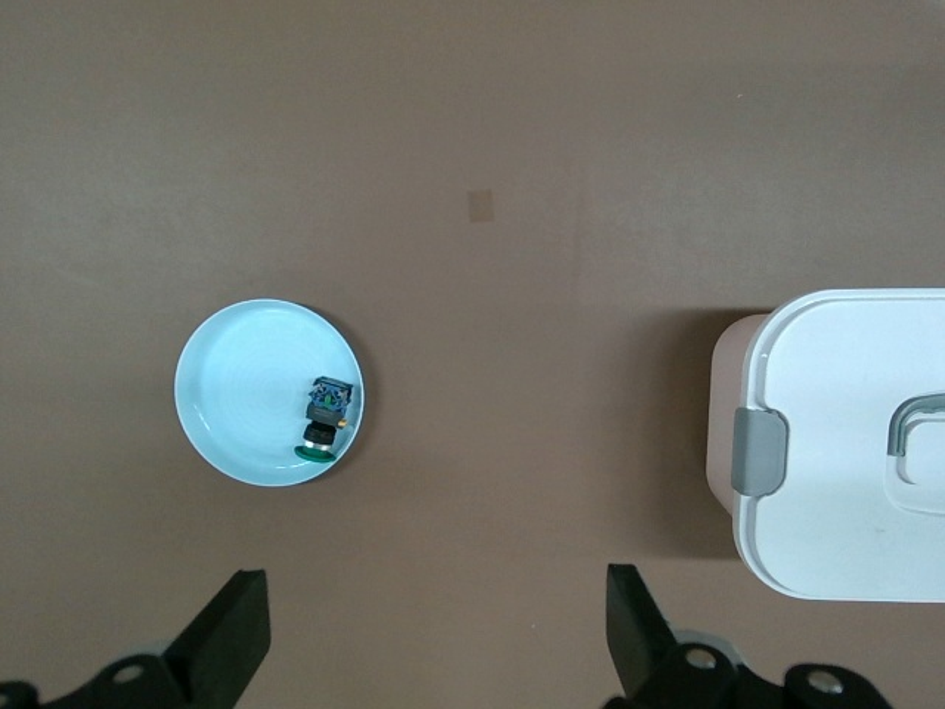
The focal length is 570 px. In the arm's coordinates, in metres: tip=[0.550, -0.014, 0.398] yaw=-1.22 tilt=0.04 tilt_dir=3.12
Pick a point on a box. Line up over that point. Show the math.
Box: at (842, 504)
Going straight down, the gripper lands at: (473, 371)
Offset right in the picture: about 0.277 m
Offset up in the picture: about -0.084 m
Picture right, in the arm's axes = (cos(yaw), sin(yaw)) = (cos(-1.22), sin(-1.22)) = (0.344, -0.939)
Picture up, in the arm's axes = (-sin(yaw), cos(yaw)) = (0.939, 0.344)
Move = offset right * picture right + offset up * picture up = 0.277 * (0.344, -0.939) + (-0.084) * (0.939, 0.344) = (0.016, -0.289) m
New position = tip + move = (0.550, -0.014) + (0.016, -0.289) = (0.566, -0.303) m
Distance to move = sqrt(0.016^2 + (-0.289)^2) = 0.289 m
Lined up before moving (within 0.02 m)? 0.289 >= 0.02, so no
